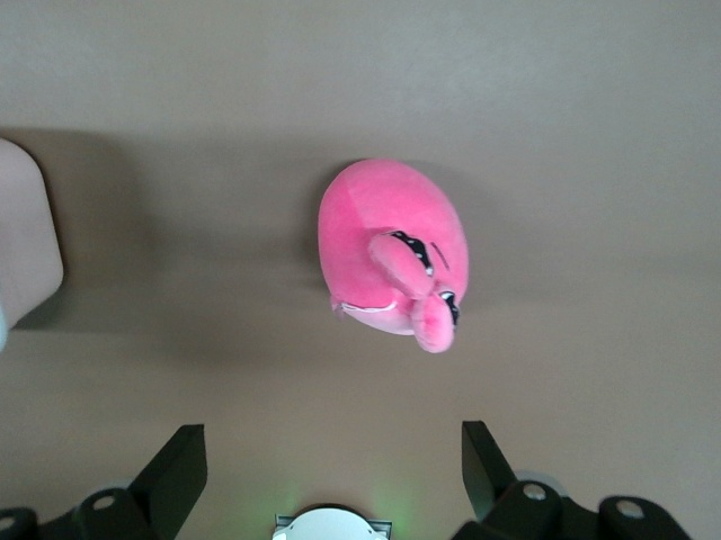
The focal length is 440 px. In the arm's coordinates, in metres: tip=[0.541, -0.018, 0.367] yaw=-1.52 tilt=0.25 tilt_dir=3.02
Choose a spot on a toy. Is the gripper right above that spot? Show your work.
Toy: pixel (388, 255)
Going straight down, the gripper lands at: (359, 244)
Offset right in the image ≈ 0.024 m
Offset up in the image ≈ 0.007 m, after correcting for the viewing angle (in raw pixels, the point is below the landing spot)
Image right, in the arm's axes = (cos(yaw), sin(yaw)) = (cos(-1.52), sin(-1.52)) = (0.051, -0.999)
Image up, in the arm's axes = (-sin(yaw), cos(yaw)) = (0.999, 0.051)
Move = offset right × image right + offset up × image up = 0.024 × (0.051, -0.999) + 0.007 × (0.999, 0.051) = (0.008, -0.024) m
Target = tip + move = (0.541, -0.018) + (0.008, -0.024) = (0.549, -0.042) m
Length of the move = √(0.008² + (-0.024)²) = 0.025 m
Lined up (within 0.02 m)? 0.025 ≥ 0.02, so no
